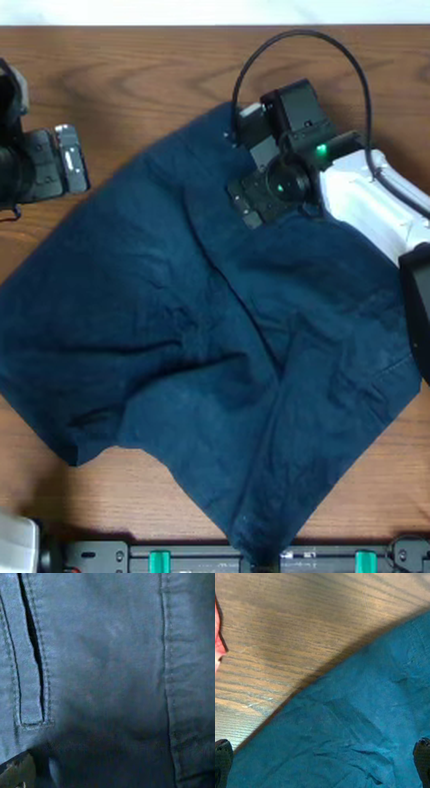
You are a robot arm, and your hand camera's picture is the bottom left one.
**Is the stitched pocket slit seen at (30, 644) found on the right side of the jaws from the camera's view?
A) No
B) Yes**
A)

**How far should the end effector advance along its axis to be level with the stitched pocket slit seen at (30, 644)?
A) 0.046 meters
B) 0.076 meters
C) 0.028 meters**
C)

